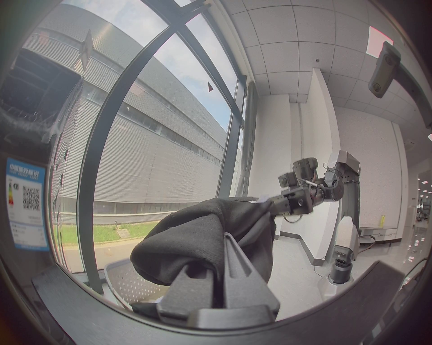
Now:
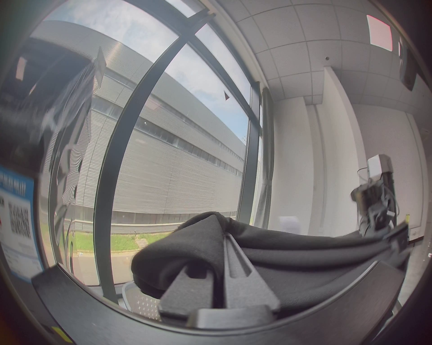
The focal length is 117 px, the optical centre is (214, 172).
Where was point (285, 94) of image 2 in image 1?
[271, 90]
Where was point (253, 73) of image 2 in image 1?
[241, 66]
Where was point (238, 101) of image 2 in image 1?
[222, 93]
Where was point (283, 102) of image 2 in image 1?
[268, 98]
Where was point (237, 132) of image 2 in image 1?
[221, 122]
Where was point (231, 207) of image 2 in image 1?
[210, 196]
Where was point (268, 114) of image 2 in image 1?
[251, 108]
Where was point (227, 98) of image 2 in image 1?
[210, 89]
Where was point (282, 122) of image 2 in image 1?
[265, 117]
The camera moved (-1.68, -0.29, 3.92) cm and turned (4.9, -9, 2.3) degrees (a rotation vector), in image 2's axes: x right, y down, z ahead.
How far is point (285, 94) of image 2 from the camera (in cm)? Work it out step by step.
Same point in image 1: (271, 90)
Lens distortion: too large to triangulate
Depth by eye: about 192.8 cm
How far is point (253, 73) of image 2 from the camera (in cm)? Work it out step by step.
Same point in image 1: (241, 66)
Lens distortion: too large to triangulate
Depth by eye: about 170.2 cm
